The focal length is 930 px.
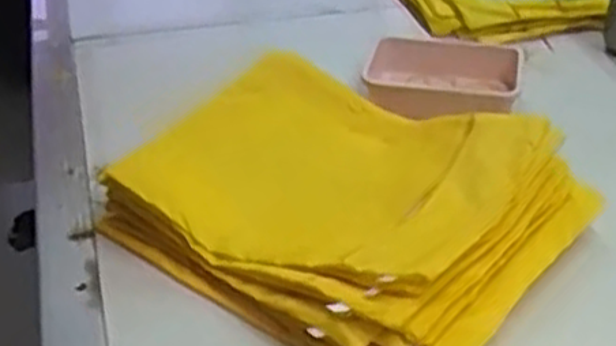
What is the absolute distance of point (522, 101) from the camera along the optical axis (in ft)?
3.365

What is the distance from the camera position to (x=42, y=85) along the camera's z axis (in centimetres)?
117.0

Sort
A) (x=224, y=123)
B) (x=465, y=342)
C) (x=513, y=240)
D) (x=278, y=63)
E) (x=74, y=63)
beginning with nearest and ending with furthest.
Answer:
(x=465, y=342), (x=513, y=240), (x=224, y=123), (x=278, y=63), (x=74, y=63)

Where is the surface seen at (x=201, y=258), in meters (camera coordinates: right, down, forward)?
(-0.091, 0.072, 0.797)

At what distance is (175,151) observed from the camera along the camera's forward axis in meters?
0.848

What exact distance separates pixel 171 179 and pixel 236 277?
112mm

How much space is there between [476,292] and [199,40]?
66.5 centimetres

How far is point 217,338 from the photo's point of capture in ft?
2.496

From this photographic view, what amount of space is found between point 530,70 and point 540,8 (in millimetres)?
154

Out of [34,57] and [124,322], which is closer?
[124,322]

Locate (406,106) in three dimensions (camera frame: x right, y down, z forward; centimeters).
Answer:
(11.0, -7.4, 103.5)

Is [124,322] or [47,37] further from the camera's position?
[47,37]

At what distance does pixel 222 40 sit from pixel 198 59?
4.4cm

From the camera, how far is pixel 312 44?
1328mm

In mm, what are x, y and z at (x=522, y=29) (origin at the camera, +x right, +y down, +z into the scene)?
(281, -188, 1212)

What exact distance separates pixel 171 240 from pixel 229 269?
6.9 cm

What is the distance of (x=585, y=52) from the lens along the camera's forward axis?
116.3 cm

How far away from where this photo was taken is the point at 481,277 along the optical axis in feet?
2.414

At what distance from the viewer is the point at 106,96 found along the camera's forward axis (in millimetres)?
1132

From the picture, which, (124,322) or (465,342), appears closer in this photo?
(465,342)

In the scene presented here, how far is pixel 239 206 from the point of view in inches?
30.99

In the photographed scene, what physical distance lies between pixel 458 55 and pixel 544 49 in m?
0.143

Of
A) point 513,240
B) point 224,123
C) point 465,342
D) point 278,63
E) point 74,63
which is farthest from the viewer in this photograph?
point 74,63
